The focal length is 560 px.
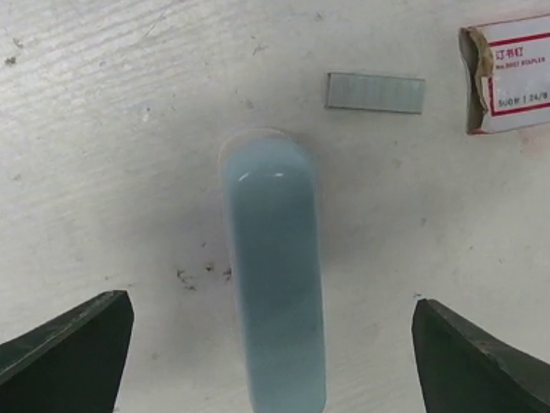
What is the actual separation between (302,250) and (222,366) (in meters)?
0.082

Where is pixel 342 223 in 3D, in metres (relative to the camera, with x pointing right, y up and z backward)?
(0.027, -0.007, -0.223)

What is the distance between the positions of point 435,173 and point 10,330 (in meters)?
0.178

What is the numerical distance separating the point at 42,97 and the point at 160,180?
5.0 centimetres

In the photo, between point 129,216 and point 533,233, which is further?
point 533,233

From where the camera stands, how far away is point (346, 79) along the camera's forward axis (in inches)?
8.12

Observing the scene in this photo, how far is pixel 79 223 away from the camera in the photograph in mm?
212

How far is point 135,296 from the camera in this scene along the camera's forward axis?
220mm

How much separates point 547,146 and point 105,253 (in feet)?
0.594

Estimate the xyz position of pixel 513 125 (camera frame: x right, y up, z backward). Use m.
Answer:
(0.090, 0.031, -0.212)

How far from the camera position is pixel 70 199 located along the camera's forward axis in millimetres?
210

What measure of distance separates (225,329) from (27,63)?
12.2cm

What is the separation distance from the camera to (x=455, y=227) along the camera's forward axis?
0.752 feet

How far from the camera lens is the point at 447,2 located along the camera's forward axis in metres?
0.210

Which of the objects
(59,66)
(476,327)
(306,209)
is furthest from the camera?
(59,66)

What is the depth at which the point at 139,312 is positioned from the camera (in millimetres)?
222

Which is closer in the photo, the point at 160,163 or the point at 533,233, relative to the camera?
the point at 160,163

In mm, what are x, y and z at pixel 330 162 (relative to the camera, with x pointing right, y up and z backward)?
(22, 17, -218)

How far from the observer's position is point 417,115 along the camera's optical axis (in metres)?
0.217

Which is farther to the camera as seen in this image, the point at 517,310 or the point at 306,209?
the point at 517,310

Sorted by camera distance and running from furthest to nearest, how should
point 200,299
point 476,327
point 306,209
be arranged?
point 200,299, point 306,209, point 476,327

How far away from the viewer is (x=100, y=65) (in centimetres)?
20.1

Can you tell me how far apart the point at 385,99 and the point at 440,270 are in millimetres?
76
